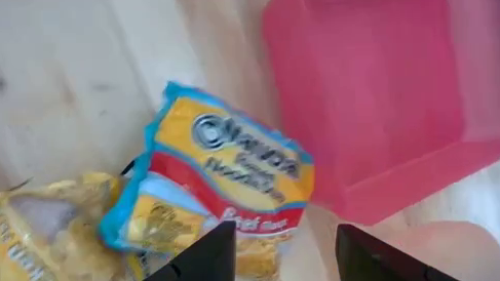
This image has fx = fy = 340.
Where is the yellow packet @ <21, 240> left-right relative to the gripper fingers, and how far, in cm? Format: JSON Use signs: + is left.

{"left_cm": 13}

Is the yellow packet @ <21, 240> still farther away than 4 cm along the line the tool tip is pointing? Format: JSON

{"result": true}

